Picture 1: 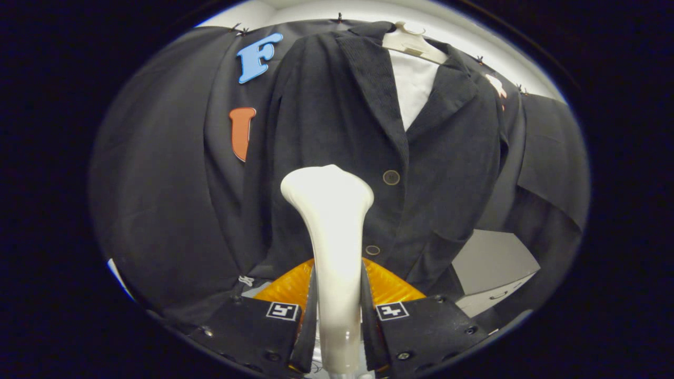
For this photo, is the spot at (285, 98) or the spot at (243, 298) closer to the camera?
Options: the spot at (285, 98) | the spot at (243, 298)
the spot at (243, 298)
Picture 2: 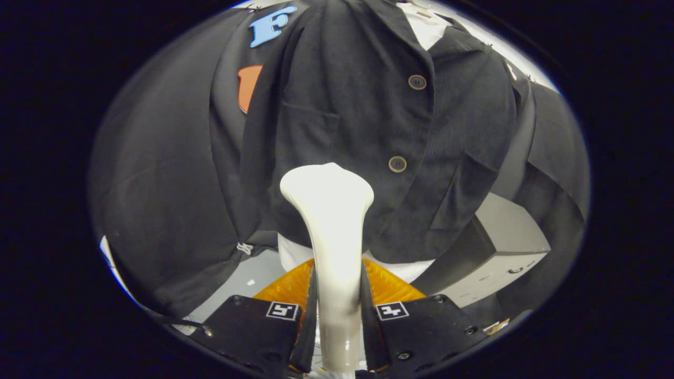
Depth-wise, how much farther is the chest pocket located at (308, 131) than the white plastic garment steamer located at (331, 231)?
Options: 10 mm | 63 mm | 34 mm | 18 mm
63 mm
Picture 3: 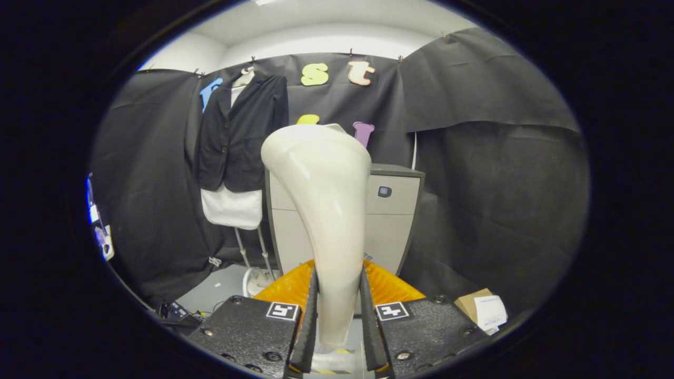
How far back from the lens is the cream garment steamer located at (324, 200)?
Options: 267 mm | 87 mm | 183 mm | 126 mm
126 mm
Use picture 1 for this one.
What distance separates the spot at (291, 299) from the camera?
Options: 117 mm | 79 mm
79 mm
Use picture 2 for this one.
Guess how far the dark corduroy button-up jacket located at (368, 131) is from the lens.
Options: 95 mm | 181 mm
181 mm
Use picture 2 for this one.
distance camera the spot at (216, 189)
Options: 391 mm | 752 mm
752 mm
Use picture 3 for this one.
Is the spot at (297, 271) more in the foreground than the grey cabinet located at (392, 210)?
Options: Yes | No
Yes
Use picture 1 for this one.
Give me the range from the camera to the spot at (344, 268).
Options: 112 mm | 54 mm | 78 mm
112 mm
